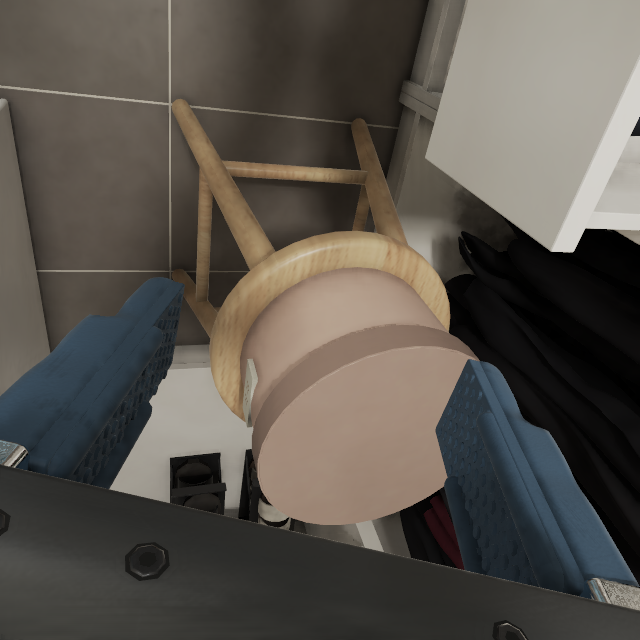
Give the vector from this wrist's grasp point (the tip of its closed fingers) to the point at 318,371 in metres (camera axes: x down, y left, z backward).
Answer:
(0.030, 0.000, -0.258)

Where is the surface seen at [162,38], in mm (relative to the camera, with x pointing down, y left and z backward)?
(-416, 233, -746)

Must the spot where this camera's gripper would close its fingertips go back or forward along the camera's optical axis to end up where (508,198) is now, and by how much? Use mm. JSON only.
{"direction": "forward", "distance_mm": 154}

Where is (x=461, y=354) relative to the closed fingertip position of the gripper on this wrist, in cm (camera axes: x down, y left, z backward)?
(1.7, -12.3, -28.2)

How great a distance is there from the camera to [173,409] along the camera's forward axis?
104.8 centimetres

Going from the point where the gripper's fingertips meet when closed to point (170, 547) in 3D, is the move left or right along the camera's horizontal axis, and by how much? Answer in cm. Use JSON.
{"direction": "left", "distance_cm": 1.6}

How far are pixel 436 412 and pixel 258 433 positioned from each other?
0.544 feet

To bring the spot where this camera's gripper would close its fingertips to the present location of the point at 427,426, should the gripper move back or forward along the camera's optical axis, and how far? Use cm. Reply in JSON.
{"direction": "forward", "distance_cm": 32.7}

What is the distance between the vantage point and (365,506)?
1.743 feet

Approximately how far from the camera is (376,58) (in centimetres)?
84.5

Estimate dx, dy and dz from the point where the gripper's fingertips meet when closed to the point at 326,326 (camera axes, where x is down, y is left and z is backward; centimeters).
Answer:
(-0.6, -0.7, -30.1)

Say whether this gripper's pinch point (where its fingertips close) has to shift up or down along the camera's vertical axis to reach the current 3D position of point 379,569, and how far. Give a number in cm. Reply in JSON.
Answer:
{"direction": "down", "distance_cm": 1.9}

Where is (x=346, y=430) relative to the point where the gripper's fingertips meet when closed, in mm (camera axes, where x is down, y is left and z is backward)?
(86, -24, -298)

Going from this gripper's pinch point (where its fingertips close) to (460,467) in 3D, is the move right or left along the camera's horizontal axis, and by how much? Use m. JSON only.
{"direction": "right", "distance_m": 0.038}

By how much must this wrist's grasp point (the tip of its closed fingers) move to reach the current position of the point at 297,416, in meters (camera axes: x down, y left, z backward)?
(0.068, 0.018, -0.270)

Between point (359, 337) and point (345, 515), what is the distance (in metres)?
0.219

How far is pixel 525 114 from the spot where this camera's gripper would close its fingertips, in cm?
22.5

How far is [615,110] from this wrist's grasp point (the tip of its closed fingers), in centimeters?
19.5

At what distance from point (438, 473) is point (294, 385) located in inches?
8.45

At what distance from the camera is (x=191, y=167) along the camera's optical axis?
0.865m
